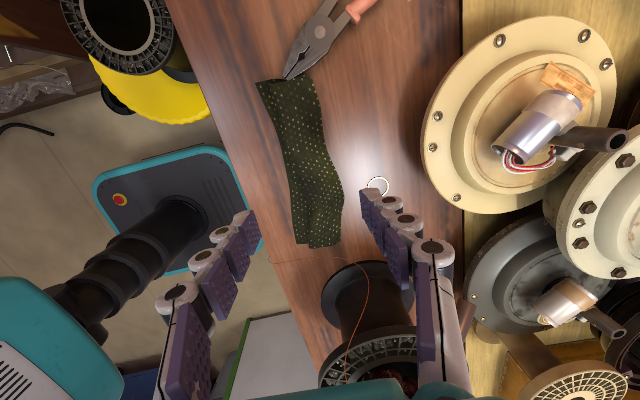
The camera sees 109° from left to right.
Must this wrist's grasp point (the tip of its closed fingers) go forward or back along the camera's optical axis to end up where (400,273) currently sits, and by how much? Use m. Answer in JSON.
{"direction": "back", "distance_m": 0.053}

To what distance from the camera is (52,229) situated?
1.127 metres

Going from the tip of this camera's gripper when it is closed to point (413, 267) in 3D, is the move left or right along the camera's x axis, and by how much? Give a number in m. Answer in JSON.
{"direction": "right", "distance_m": 0.044}

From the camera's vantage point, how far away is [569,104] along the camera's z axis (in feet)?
0.506

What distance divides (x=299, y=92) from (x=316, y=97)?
0.017 metres

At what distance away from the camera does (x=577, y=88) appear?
185 millimetres

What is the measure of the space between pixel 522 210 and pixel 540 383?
196 millimetres

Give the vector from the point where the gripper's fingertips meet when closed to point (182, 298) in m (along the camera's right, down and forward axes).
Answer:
(-0.045, 0.022, -0.062)

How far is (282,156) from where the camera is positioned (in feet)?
0.851

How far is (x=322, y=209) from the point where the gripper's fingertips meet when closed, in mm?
123

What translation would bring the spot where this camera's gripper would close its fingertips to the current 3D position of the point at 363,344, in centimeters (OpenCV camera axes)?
(4.7, 11.5, 5.8)

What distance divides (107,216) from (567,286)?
48.11 inches

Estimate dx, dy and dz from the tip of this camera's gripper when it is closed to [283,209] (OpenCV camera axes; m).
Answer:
(-0.038, -0.004, 0.136)

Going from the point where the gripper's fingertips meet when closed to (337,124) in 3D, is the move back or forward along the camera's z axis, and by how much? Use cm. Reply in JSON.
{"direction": "forward", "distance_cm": 10.0}

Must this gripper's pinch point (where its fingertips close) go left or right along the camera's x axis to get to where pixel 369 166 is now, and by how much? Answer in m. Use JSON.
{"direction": "right", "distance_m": 0.065}

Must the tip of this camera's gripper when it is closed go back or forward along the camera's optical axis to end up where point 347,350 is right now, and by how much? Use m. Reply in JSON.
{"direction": "forward", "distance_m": 0.061}

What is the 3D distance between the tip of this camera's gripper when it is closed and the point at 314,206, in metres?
0.122

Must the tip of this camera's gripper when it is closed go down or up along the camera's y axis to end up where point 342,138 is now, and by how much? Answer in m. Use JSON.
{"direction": "up", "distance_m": 0.084}

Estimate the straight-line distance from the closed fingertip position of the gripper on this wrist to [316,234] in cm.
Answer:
13.7

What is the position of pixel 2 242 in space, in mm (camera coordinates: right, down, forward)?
(-1587, 213, 1143)
